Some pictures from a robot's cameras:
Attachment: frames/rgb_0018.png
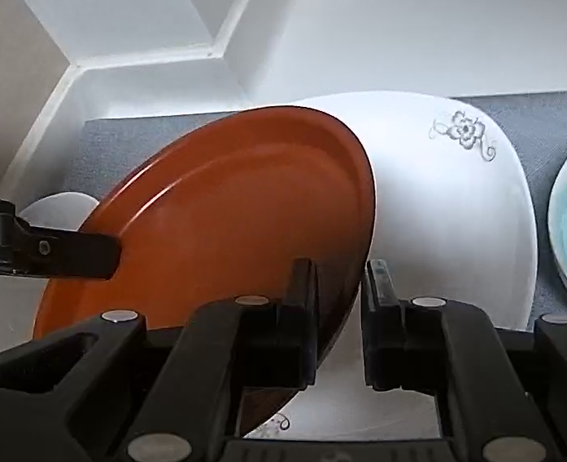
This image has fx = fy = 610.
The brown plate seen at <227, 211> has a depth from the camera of 21 centimetres.
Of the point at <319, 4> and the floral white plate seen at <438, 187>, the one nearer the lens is the floral white plate seen at <438, 187>.
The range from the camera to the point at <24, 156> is 43 centimetres.
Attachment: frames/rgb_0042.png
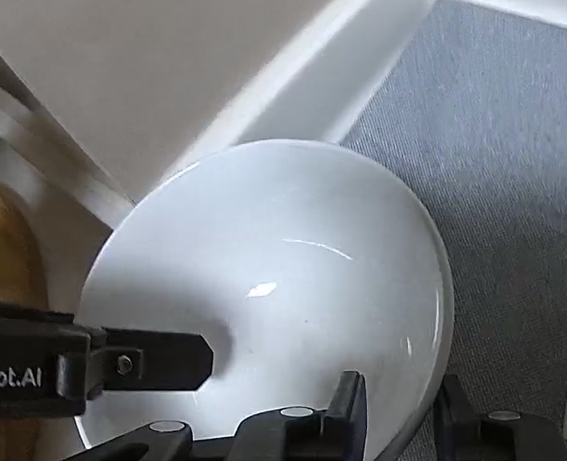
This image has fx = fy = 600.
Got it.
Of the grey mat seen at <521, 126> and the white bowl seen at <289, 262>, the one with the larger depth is the grey mat.
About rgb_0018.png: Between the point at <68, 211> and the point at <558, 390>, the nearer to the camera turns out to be the point at <558, 390>.
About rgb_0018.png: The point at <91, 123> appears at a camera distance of 47 centimetres.
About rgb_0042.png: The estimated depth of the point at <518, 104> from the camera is 24 centimetres.
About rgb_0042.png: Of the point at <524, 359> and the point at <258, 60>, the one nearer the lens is the point at <524, 359>.
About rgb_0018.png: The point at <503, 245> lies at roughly 28 centimetres from the camera.
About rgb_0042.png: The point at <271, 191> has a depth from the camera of 18 centimetres.
